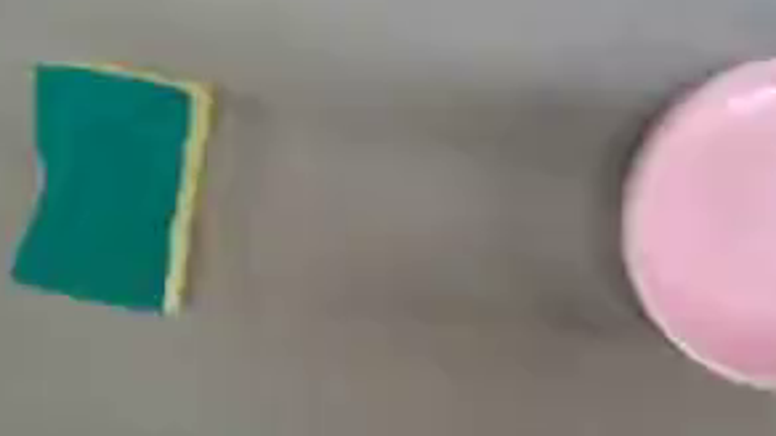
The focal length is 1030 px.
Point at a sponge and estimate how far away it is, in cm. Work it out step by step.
Pixel: (123, 136)
Opposite edges: (92, 299), (126, 71)
Span in pixels = √((126 - 92)² + (299 - 71)²) = 231 px
Real span ≈ 10.2 cm
Depth = focal length · real span / span in pixels = 1030 · 10.2 / 231 = 45.5 cm
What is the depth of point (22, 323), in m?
0.488
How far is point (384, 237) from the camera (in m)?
0.470
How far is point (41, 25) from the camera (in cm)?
45.2
